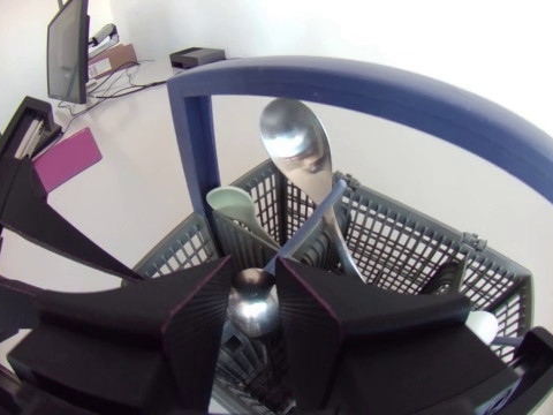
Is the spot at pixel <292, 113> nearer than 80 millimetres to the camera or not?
no
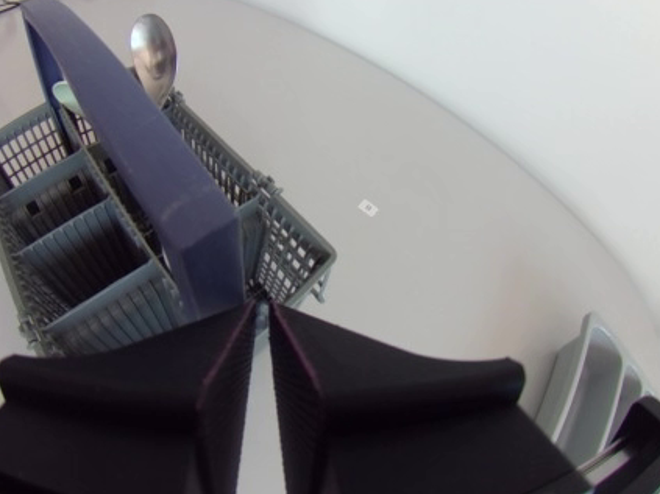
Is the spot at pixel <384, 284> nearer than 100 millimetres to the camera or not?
no
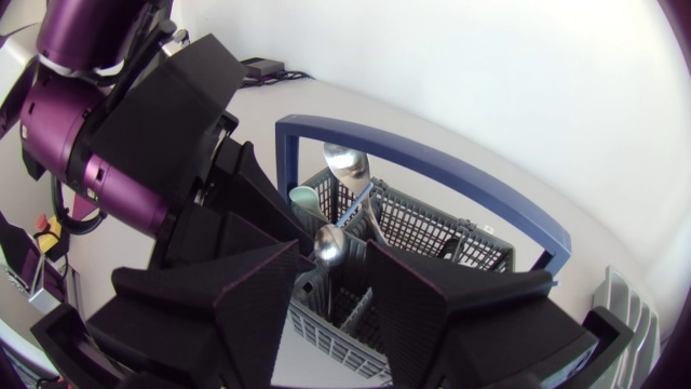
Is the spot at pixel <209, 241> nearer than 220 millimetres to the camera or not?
yes
